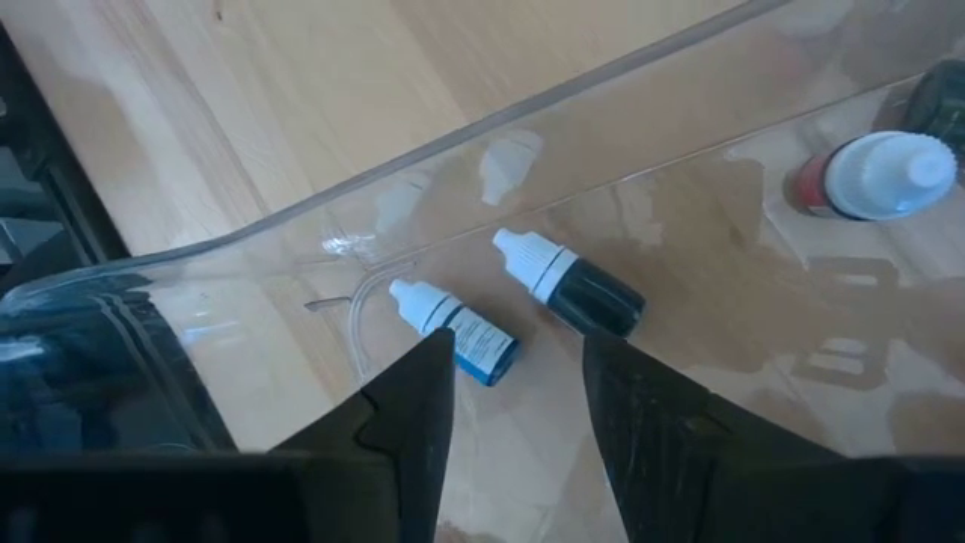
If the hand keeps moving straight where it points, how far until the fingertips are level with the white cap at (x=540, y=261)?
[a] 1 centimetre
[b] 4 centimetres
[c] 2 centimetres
[b]
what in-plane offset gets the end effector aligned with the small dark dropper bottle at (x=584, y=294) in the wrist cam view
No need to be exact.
right 2 centimetres; up 0 centimetres
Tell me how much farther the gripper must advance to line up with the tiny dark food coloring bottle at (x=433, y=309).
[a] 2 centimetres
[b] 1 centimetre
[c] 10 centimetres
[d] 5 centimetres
[d]
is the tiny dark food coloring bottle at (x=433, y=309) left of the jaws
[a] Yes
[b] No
[a]
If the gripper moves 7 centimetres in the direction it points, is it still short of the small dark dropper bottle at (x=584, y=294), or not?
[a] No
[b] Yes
[a]
